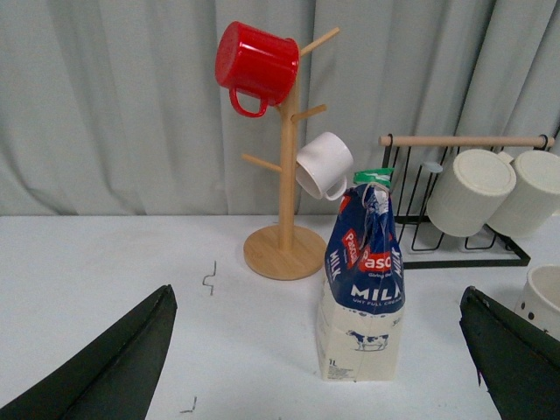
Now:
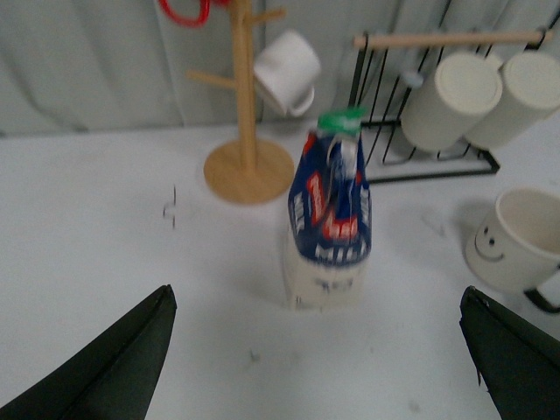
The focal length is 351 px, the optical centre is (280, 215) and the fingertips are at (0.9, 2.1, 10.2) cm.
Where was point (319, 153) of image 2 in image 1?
[353, 207]
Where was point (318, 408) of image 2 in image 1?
out of view
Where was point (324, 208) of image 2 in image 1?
[359, 252]
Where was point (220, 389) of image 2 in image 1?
out of view
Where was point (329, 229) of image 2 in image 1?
[365, 262]
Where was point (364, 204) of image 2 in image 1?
[396, 259]
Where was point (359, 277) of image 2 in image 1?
[394, 333]
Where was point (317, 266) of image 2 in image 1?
[352, 312]
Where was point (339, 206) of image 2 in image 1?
[374, 238]
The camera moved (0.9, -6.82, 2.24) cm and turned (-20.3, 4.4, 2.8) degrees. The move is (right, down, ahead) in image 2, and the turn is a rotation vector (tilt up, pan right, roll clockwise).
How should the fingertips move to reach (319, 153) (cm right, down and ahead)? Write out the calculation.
Same point in image 1: (353, 207)
Lens distortion: small
With the camera's turn undone = (353, 207) rotated by (20.3, -4.4, -2.8) degrees = (326, 74)
Shift in y = 74 - 153 = -79 px
Pixels from centre = 74 - 215 = -141 px
Depth = (focal length * move down - pixels from centre * move ahead) / shift = (351 * (-6.82) - (-141) * 2.24) / (-79) = (-2393.82 - (-315.84)) / (-79) = -2077.98 / (-79) = 26.3 cm
Right of the camera = (x - centre x) * depth / focal length = (319 - 280) * 26.3 / 351 = 2.9 cm
Down from the camera = (y - centre y) * depth / focal length = (153 - 215) * 26.3 / 351 = -4.6 cm
From the fingertips = (right, down, depth) - fingertips = (2.9, -4.6, 26.3) - (0.9, 2.1, 10.2) = (2.0, -6.7, 16.1) cm
If I closed now, would that point be between the fingertips? no
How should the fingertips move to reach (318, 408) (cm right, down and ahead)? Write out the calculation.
Same point in image 1: out of view, so can't triangulate
Depth by eye ≈ 31.2 cm
Right of the camera ≈ 3.5 cm
Down from the camera ≈ 17.3 cm
From the fingertips = (right, down, depth) - fingertips = (3.5, 17.3, 31.2) - (0.9, 2.1, 10.2) = (2.6, 15.2, 21.0) cm
If I closed now, would that point be between the fingertips? no
